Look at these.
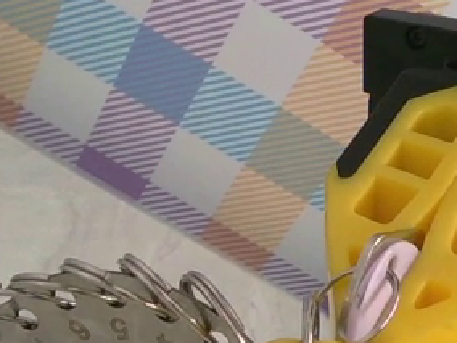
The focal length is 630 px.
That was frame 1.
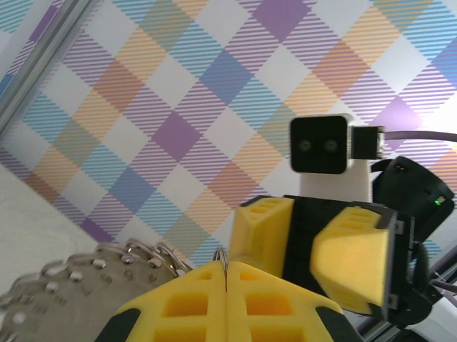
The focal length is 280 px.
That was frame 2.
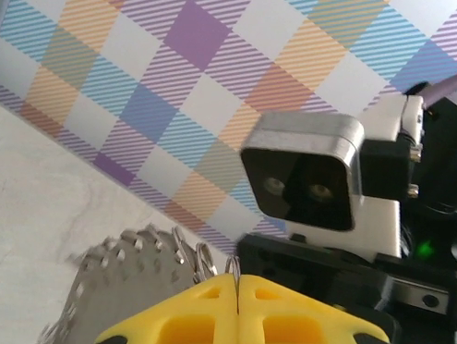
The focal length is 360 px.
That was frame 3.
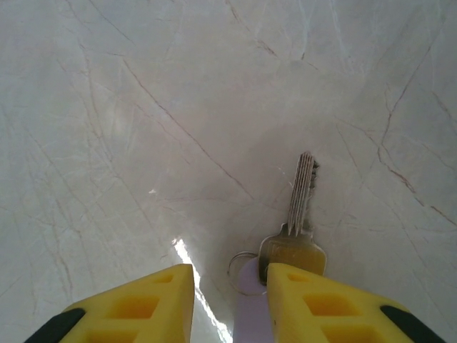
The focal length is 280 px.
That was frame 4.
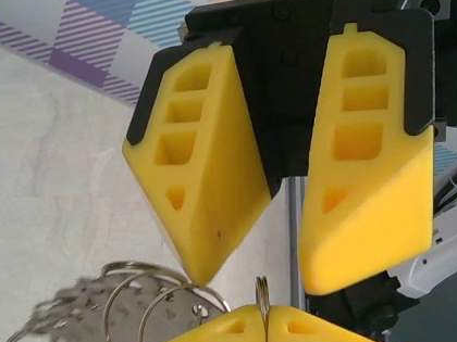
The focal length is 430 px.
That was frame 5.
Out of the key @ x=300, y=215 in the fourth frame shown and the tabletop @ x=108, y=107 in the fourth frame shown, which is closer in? Looks like the key.
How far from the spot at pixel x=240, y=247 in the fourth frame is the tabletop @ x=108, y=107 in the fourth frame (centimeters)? It comes to 8.8 cm.
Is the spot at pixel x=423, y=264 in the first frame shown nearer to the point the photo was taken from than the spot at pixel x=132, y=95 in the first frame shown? yes
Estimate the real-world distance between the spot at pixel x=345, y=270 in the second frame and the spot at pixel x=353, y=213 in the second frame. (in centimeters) ~4.6 cm
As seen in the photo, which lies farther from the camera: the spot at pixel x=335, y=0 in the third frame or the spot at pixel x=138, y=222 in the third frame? the spot at pixel x=138, y=222 in the third frame
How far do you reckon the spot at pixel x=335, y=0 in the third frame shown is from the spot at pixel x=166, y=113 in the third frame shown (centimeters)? My estimate is 35.1 cm.
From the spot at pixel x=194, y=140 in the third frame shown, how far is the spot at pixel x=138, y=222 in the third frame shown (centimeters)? Approximately 18.4 cm.
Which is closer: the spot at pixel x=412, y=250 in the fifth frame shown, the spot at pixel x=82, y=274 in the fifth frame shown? Looks like the spot at pixel x=412, y=250 in the fifth frame shown.
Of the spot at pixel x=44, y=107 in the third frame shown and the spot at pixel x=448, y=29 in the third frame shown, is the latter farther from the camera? no
